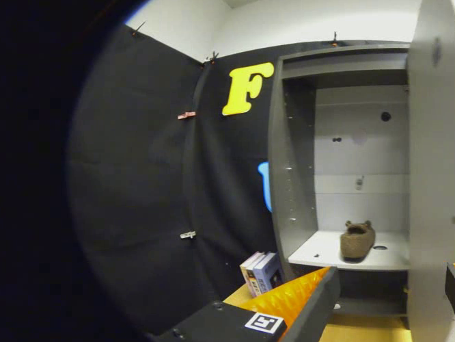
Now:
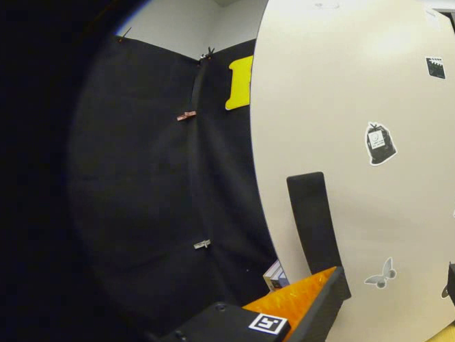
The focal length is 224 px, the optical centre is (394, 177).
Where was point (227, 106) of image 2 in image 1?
[224, 111]
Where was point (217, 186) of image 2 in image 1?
[208, 183]
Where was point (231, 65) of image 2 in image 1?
[232, 73]
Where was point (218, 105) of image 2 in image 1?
[216, 109]
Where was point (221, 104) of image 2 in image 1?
[219, 109]
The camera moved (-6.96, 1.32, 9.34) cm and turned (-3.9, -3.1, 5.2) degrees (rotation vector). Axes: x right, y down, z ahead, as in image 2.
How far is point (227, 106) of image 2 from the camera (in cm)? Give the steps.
Match in image 1: (224, 111)
Lens distortion: too large to triangulate
Estimated depth ≈ 81.7 cm
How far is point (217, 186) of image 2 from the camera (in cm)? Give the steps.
Match in image 1: (208, 183)
Lens distortion: too large to triangulate
Estimated depth ≈ 83.0 cm
